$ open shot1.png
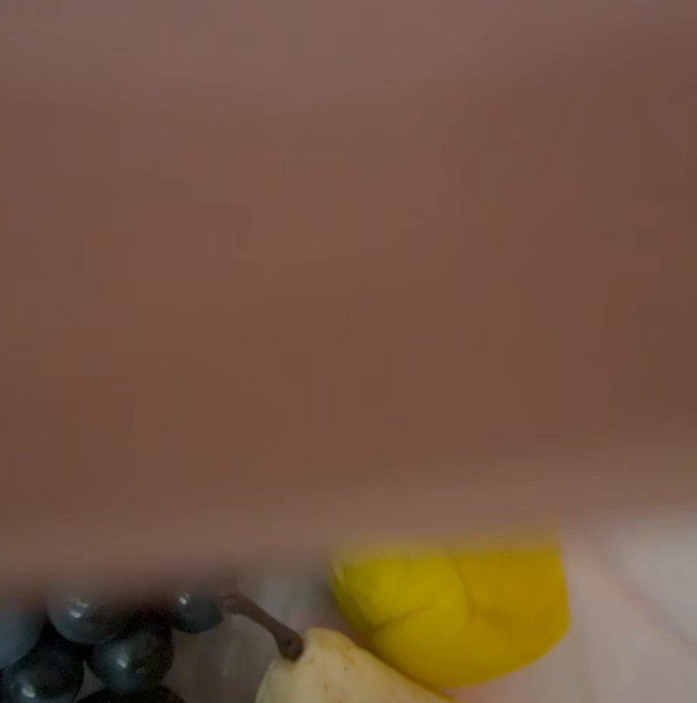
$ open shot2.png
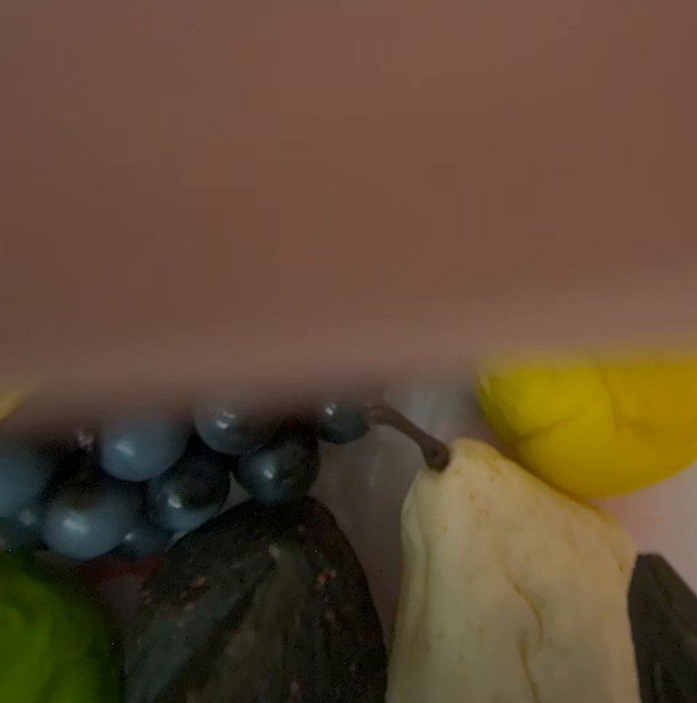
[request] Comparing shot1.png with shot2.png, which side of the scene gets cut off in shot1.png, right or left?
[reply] left
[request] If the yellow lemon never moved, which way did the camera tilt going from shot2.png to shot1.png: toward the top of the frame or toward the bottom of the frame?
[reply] toward the top of the frame
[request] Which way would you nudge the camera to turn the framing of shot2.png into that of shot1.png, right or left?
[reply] right
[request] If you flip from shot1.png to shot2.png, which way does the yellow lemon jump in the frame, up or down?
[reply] up
